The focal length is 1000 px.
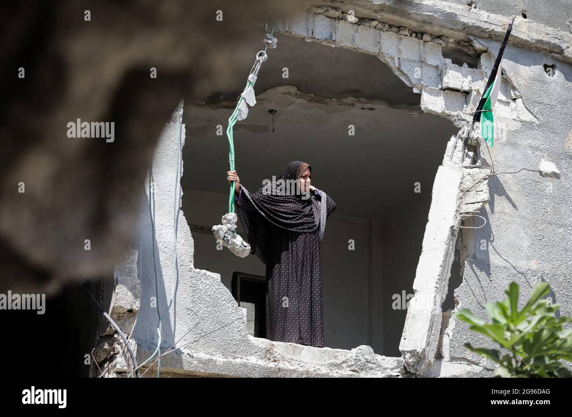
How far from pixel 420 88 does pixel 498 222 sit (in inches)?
50.1

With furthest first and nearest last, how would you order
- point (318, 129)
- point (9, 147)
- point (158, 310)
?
point (318, 129) > point (158, 310) > point (9, 147)

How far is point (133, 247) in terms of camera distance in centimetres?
670

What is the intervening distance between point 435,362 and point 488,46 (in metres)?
2.75

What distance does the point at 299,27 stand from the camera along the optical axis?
790 centimetres

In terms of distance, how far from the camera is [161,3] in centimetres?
366

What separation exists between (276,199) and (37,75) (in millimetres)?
4164

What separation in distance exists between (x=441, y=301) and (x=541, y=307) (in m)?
3.69

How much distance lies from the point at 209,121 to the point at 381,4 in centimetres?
241

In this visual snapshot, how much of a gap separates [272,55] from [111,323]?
10.6 feet

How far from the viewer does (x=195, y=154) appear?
10141 mm

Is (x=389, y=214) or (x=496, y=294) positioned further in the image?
(x=389, y=214)

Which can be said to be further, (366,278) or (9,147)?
(366,278)

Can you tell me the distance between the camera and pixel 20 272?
5633 mm

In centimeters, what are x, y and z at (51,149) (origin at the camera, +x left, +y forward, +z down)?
(103, 438, -26)

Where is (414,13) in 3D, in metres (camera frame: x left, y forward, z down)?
(-1.05, 8.13, -1.59)

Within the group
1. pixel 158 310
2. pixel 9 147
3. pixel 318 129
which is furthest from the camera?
pixel 318 129

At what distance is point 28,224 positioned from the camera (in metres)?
4.89

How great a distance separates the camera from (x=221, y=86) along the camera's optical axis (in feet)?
29.6

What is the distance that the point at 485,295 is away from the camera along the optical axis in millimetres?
7809

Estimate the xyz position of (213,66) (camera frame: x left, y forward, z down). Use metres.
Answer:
(0.30, 4.11, -0.58)

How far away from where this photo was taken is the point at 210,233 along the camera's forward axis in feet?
35.2

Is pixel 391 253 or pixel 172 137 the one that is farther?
pixel 391 253
